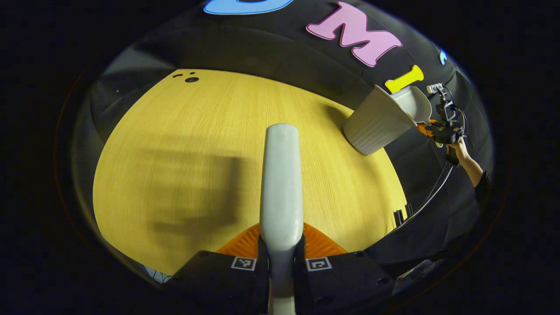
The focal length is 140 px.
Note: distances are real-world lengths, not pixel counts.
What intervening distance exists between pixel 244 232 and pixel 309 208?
0.551 ft

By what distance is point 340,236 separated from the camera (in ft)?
0.756

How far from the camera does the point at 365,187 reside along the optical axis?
0.340 m

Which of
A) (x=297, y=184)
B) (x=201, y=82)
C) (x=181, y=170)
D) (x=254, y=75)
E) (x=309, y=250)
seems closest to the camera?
(x=309, y=250)

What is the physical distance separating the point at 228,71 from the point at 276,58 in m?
0.192

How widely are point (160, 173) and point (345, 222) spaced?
37.6 cm

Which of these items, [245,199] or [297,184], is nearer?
[297,184]

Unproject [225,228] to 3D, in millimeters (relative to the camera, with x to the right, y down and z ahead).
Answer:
(-81, 114, 175)

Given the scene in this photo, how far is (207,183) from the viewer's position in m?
0.203

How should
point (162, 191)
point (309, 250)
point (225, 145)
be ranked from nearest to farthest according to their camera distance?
point (309, 250), point (162, 191), point (225, 145)

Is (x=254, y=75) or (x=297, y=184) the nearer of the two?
(x=297, y=184)

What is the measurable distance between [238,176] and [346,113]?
58.0 centimetres

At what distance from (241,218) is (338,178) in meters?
0.243

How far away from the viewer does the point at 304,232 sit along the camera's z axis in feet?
0.343

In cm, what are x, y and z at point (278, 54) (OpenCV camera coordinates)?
(-0.8, -41.8, 35.4)

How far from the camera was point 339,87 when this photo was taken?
50.2 centimetres

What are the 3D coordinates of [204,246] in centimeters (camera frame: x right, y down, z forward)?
(-10.9, 14.1, 14.5)

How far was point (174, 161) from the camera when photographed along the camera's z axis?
0.194 meters

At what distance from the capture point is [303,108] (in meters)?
0.433

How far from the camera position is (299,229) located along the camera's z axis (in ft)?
0.318

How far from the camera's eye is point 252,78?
439 mm

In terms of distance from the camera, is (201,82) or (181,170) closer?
(181,170)

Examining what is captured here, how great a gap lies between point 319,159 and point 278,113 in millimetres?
177
